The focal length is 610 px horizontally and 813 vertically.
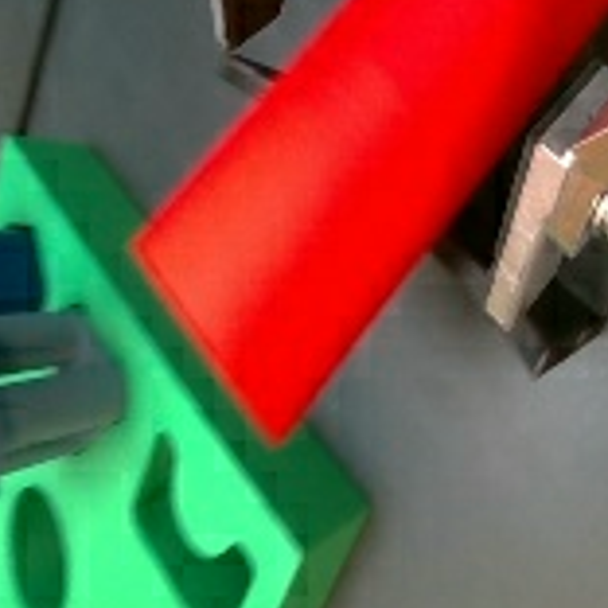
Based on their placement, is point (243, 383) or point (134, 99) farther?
point (134, 99)

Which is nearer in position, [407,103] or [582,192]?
[582,192]

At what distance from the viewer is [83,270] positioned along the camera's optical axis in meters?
0.283

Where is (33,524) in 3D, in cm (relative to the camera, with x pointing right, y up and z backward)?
(-14.6, -8.9, -33.8)

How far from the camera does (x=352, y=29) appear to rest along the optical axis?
13.8 centimetres

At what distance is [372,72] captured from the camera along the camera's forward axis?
0.437ft

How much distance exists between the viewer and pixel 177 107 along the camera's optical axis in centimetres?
31.3

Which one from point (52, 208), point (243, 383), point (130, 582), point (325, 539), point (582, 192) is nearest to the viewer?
point (582, 192)

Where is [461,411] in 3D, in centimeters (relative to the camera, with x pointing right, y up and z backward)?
(6.0, -3.0, -23.0)

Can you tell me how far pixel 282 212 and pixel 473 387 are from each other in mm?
126

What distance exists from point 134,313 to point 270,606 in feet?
0.353

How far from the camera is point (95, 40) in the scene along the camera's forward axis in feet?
1.150

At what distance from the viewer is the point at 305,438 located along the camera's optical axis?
0.266 meters

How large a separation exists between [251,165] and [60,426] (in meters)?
0.151

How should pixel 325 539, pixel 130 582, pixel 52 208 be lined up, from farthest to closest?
pixel 52 208
pixel 130 582
pixel 325 539

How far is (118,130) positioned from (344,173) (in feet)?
0.804

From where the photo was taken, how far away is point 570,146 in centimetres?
10.3

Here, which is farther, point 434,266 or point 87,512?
point 87,512

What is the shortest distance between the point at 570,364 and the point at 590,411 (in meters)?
0.013

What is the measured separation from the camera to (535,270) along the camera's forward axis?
0.417ft

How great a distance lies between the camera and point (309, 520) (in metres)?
0.231

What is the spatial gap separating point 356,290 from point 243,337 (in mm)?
26

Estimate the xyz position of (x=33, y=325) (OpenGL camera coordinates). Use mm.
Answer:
(-113, -6, -260)
